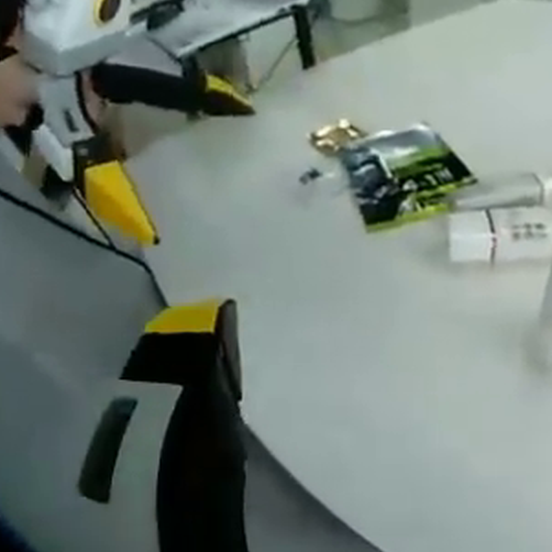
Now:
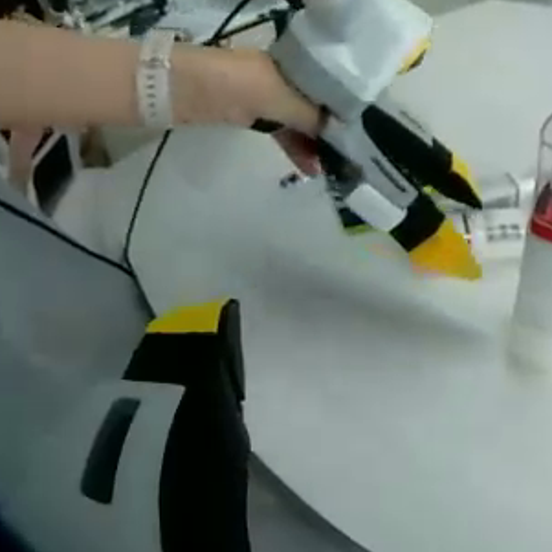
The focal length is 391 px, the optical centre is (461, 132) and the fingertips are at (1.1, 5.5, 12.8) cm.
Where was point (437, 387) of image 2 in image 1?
[456, 385]
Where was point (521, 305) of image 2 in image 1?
[548, 304]
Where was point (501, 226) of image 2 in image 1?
[526, 225]
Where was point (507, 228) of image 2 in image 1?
[531, 227]
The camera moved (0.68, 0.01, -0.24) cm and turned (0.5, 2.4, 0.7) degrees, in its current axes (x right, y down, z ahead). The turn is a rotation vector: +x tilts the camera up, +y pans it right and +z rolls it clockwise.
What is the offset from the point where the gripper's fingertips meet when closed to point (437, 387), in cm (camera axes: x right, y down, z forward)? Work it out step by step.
Match in image 1: (456, 385)
Lens distortion: too large to triangulate
Depth by eye ≈ 20.7 cm
Right of the camera ≈ -1.5 cm
Down from the camera ≈ 16.1 cm
From the fingertips = (right, down, depth) - fingertips = (-1.5, 16.1, 20.7) - (1.1, 5.5, 12.8) = (-2.6, 10.6, 7.9) cm
Is that point where the fingertips would close? no
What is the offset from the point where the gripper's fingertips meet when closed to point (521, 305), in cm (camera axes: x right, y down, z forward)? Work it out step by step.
Match in image 1: (548, 304)
Lens distortion: too large to triangulate
Depth by eye ≈ 19.4 cm
Right of the camera ≈ 3.3 cm
Down from the camera ≈ 9.3 cm
From the fingertips = (right, down, depth) - fingertips = (3.3, 9.3, 19.4) - (1.1, 5.5, 12.8) = (2.2, 3.8, 6.6) cm
Is that point where the fingertips would close? no
